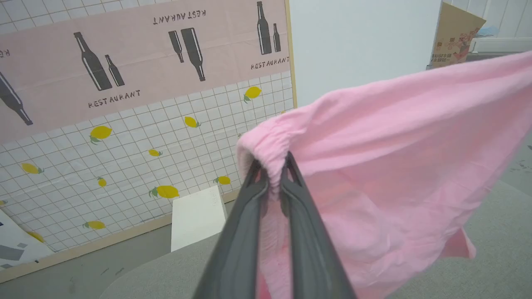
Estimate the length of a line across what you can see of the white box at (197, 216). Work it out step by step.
Real size ≈ 23.2 cm
Endpoints: (171, 226), (224, 207)
Size in the image = √((224 − 171)² + (226 − 207)²) = 56 px
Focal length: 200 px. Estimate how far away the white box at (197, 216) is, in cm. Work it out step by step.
Distance = focal length × real size ÷ size in the image = 200 × 23.2 ÷ 56 = 82.9 cm
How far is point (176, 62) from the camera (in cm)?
71.6
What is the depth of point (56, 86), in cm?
61.7
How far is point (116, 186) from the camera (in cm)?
83.8
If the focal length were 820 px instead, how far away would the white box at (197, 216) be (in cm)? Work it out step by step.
Distance = focal length × real size ÷ size in the image = 820 × 23.2 ÷ 56 = 339.7 cm
